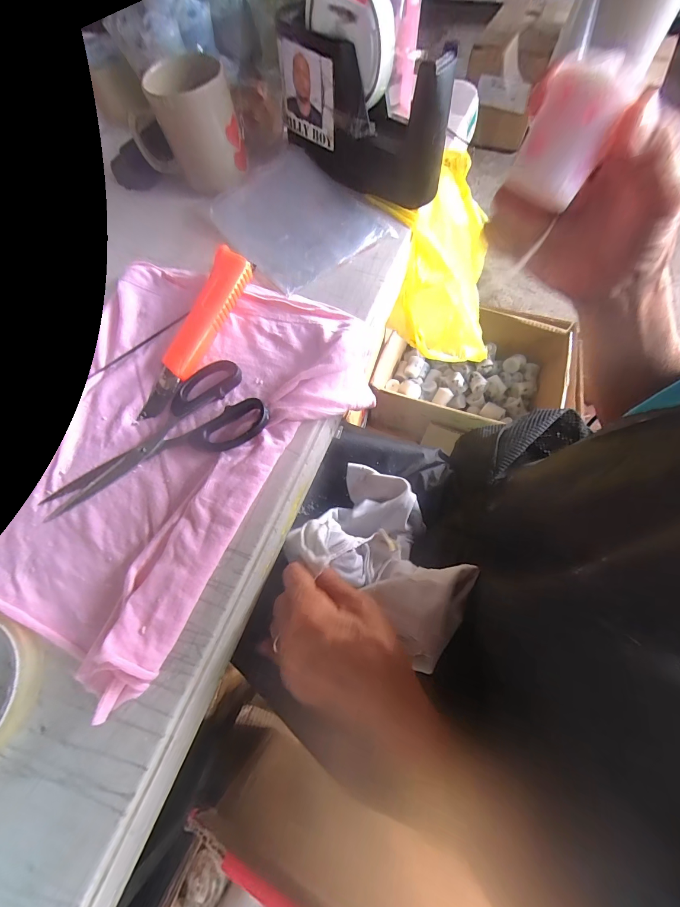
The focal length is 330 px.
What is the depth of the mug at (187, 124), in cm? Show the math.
Opposite edges: (173, 55), (226, 192)
Actual size across the line of sight ≈ 15.0 cm
Size in pixels = √((226 − 173)² + (192 − 55)²) = 147 px
Depth = focal length × actual size / size in pixels = 330 × 15.0 / 147 = 33.7 cm
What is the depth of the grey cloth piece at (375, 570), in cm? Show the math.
Opposite edges: (292, 530), (440, 656)
Actual size across the line of sight ≈ 18.4 cm
Size in pixels = √((440 − 292)² + (656 − 530)²) = 194 px
Depth = focal length × actual size / size in pixels = 330 × 18.4 / 194 = 31.3 cm
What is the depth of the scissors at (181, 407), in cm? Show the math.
Opposite edges: (46, 518), (241, 380)
Actual size across the line of sight ≈ 18.3 cm
Size in pixels = √((241 − 46)² + (518 − 380)²) = 239 px
Depth = focal length × actual size / size in pixels = 330 × 18.3 / 239 = 25.3 cm
